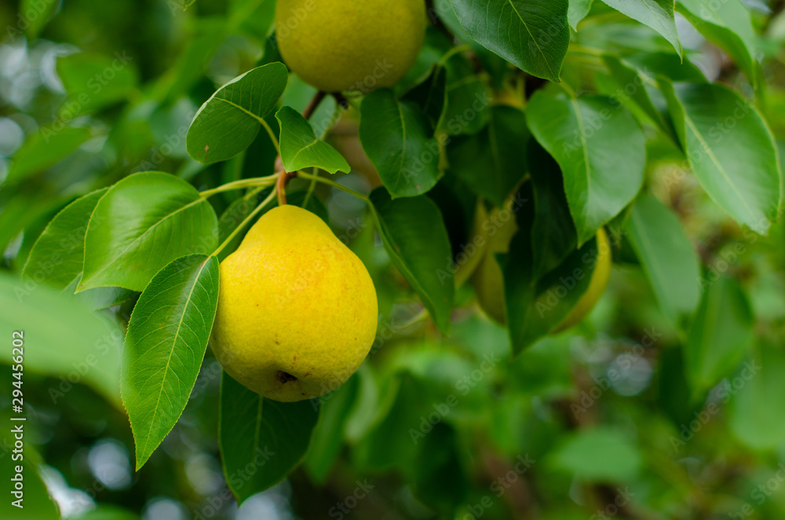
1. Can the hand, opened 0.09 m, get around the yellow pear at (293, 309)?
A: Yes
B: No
A
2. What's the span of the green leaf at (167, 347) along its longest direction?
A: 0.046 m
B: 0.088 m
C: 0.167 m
B
